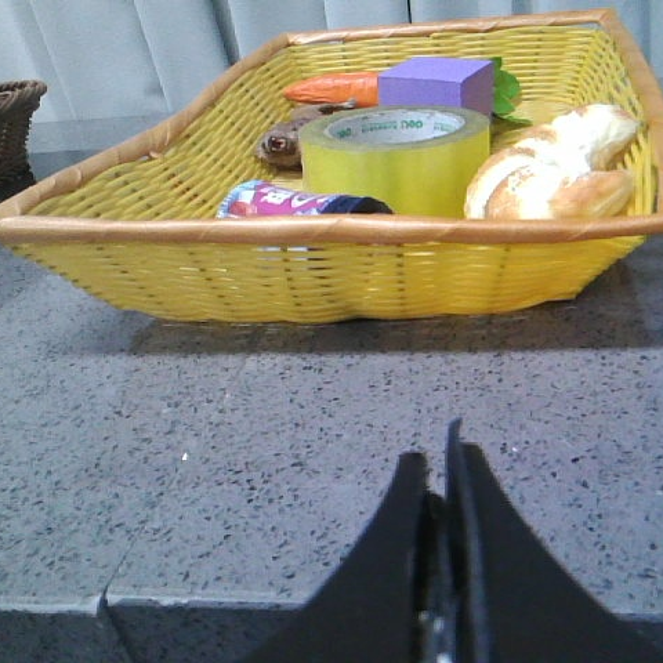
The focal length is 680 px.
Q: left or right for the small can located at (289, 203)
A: left
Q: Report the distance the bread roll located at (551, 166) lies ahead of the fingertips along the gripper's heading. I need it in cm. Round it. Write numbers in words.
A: twenty-one centimetres
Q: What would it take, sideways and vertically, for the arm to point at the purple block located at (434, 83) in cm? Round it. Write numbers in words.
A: zero centimetres left, six centimetres up
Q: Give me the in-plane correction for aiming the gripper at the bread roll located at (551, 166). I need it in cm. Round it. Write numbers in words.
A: five centimetres right, three centimetres up
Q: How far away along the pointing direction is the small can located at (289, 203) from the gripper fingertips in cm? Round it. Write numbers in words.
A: twenty-one centimetres
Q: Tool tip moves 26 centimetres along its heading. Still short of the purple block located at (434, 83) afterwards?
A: yes
